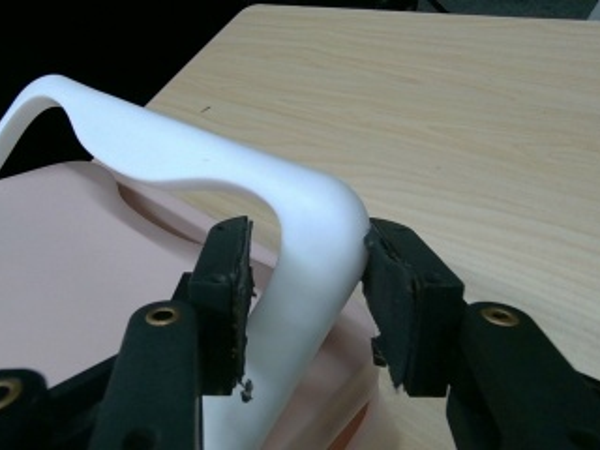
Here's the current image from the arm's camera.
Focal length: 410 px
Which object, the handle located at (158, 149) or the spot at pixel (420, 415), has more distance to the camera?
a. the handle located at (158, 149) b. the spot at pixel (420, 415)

b. the spot at pixel (420, 415)

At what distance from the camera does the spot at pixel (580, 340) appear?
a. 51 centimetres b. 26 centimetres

b. 26 centimetres

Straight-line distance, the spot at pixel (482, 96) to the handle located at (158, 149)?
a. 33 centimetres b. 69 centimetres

a. 33 centimetres

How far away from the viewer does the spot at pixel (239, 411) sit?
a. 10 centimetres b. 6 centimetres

a. 10 centimetres

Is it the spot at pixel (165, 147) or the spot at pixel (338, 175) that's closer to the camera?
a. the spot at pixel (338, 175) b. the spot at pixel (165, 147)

b. the spot at pixel (165, 147)

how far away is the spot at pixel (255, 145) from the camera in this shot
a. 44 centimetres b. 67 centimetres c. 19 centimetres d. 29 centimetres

a. 44 centimetres

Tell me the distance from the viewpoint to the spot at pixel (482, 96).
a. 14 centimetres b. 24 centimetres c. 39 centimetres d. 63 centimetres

c. 39 centimetres

